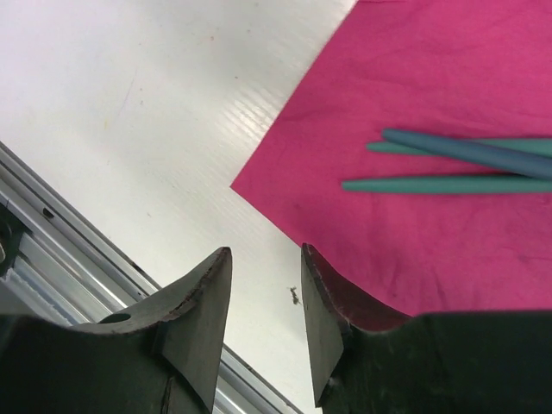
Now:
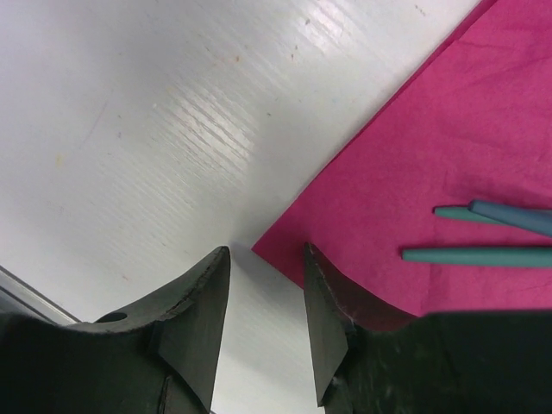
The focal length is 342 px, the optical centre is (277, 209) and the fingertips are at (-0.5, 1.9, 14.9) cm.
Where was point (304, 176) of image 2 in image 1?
[264, 124]
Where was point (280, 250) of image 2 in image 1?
[252, 187]
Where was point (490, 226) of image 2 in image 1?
[417, 157]
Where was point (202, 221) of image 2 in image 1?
[197, 166]
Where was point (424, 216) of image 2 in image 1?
[359, 150]
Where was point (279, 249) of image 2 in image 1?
[250, 185]
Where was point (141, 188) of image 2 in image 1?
[157, 143]
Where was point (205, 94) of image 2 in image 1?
[194, 67]
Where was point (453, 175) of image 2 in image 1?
[376, 112]
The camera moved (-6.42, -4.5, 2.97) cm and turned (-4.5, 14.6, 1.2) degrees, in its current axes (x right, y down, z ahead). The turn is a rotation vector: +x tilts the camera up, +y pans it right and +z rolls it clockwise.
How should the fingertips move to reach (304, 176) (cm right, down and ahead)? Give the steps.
Same point in image 1: (264, 124)
Lens distortion: small
Without the rotation = (264, 124) rotated by (4.5, -14.6, -1.2) degrees = (170, 91)
Shift in x = 170 - 304 = -134 px
Pixels from centre = 170 - 277 = -107 px
Depth = (focal length * move right - pixels from centre * move ahead) / shift = (342 * (-6.42) - (-107) * 2.97) / (-134) = (-2195.64 - (-317.79)) / (-134) = -1877.85 / (-134) = 14.0 cm
Right of the camera = (x - centre x) * depth / focal length = (304 - 277) * 14.0 / 342 = 1.1 cm
Down from the camera = (y - centre y) * depth / focal length = (176 - 209) * 14.0 / 342 = -1.4 cm
From the fingertips = (right, down, depth) - fingertips = (1.1, -1.4, 14.0) - (-0.5, 1.9, 14.9) = (1.6, -3.3, -0.9) cm
If I closed now, would that point be between the fingertips? no
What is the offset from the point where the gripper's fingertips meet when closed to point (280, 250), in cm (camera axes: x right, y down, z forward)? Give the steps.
Same point in image 1: (252, 187)
Lens distortion: small
Without the rotation = (252, 187) rotated by (4.5, -14.6, -1.2) degrees = (159, 159)
Shift in x = 159 - 280 = -121 px
Pixels from centre = 159 - 277 = -118 px
Depth = (focal length * move right - pixels from centre * move ahead) / shift = (342 * (-6.42) - (-118) * 2.97) / (-121) = (-2195.64 - (-350.46)) / (-121) = -1845.18 / (-121) = 15.2 cm
Right of the camera = (x - centre x) * depth / focal length = (280 - 277) * 15.2 / 342 = 0.1 cm
Down from the camera = (y - centre y) * depth / focal length = (250 - 209) * 15.2 / 342 = 1.8 cm
From the fingertips = (right, down, depth) - fingertips = (0.1, 1.8, 15.2) - (-0.5, 1.9, 14.9) = (0.6, -0.1, 0.3) cm
If I closed now, would that point be between the fingertips? yes
